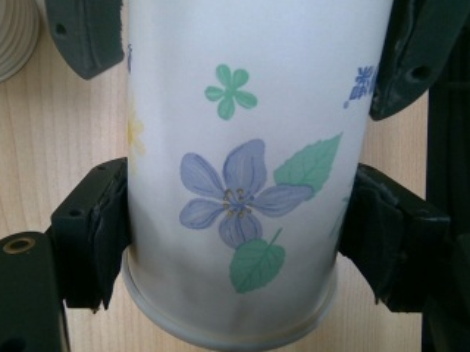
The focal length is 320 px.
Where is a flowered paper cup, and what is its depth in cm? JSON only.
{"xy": [253, 69], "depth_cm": 5.7}
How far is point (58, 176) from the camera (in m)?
0.185
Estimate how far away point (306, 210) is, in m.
0.070
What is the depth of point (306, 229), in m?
0.072
